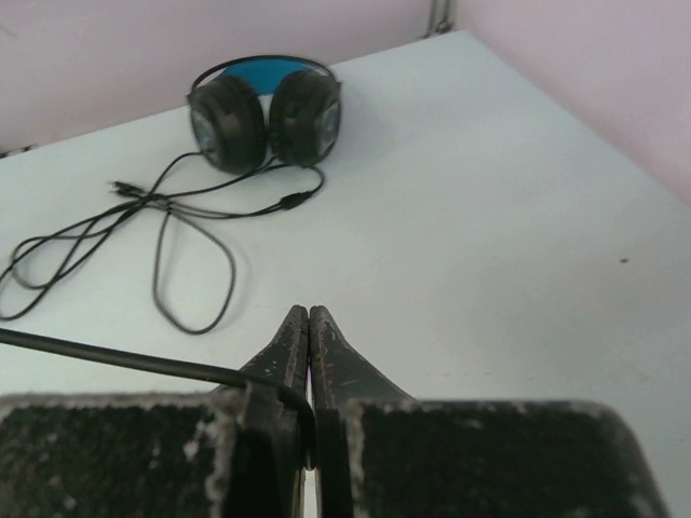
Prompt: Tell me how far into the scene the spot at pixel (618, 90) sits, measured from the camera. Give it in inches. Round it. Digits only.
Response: 21

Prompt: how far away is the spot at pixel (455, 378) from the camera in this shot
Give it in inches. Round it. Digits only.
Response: 15

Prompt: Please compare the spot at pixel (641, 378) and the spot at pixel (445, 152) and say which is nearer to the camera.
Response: spot at pixel (641, 378)

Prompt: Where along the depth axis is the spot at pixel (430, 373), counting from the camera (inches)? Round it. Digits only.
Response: 15

